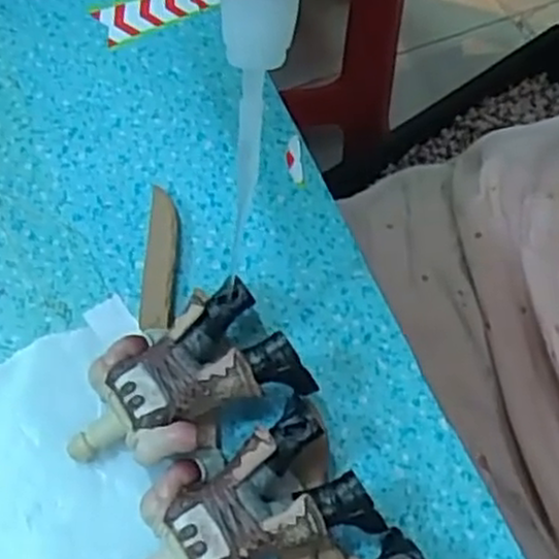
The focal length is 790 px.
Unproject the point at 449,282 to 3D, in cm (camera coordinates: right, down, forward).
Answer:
(7.9, 0.1, 37.4)

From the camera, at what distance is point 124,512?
0.635 feet

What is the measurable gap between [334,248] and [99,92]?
90mm

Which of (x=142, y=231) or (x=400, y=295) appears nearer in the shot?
(x=142, y=231)

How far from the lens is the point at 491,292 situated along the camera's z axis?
0.368 m

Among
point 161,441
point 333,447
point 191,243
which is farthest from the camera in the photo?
point 191,243

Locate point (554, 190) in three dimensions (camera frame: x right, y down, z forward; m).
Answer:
(0.127, -0.041, 0.372)

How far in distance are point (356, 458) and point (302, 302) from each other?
46 millimetres

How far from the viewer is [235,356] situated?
189 mm

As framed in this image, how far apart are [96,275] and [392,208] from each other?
221mm

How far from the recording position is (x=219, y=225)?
0.233 metres

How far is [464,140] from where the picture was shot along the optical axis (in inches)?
42.83

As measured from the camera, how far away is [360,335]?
22.2 centimetres

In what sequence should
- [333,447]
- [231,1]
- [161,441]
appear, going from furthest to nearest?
1. [333,447]
2. [161,441]
3. [231,1]

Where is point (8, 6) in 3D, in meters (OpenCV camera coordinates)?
(-0.091, -0.092, 0.260)

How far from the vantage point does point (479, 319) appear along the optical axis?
0.366 meters

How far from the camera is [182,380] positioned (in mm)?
191

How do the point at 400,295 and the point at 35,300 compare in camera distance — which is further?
the point at 400,295

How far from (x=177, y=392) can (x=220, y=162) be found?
8.1 centimetres

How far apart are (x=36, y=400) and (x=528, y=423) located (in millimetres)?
225

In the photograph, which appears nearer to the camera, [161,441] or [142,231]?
[161,441]

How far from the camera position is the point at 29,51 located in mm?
252

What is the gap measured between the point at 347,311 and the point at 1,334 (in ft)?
0.317
